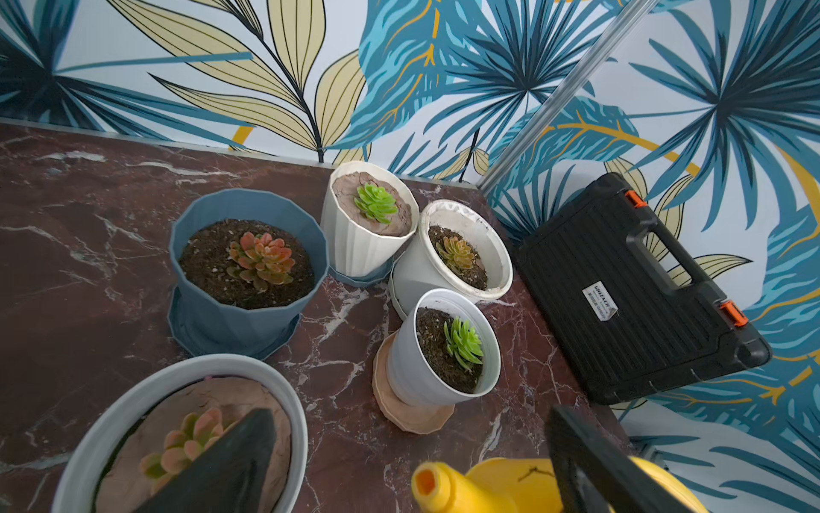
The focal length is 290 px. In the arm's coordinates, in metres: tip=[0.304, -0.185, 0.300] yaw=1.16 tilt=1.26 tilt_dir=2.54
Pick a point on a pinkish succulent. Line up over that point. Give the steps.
Pinkish succulent: at (186, 440)
Where the gripper would land: (284, 479)
Gap right in the image ≈ -0.068 m
Gap up in the image ≈ 0.014 m
Image right, in the arm's axes = (cos(yaw), sin(yaw)) = (cos(1.16), sin(1.16)) = (0.399, 0.917)
Image up, in the arm's axes = (-sin(yaw), cos(yaw)) = (-0.917, 0.399)
Move = gap right × image right + gap up × image up = -0.068 × (0.399, 0.917) + 0.014 × (-0.917, 0.399) = (-0.040, -0.057) m
Goal = tip + move = (0.304, -0.185) + (-0.040, -0.057) = (0.264, -0.242) m
Length of the move = √((-0.040)² + (-0.057)²) = 0.070 m
Already lined up (within 0.02 m)? 0.070 ≥ 0.02, so no
